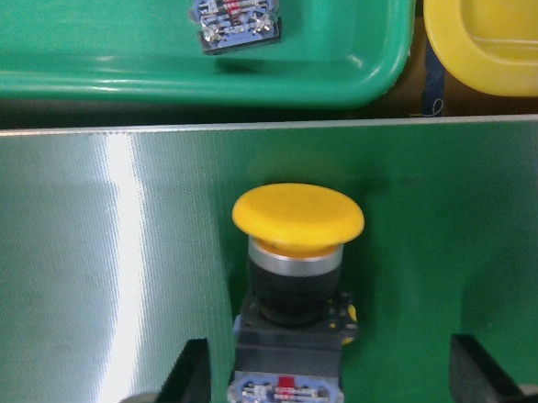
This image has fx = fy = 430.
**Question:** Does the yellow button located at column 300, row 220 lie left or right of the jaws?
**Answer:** Left, as far as I can tell.

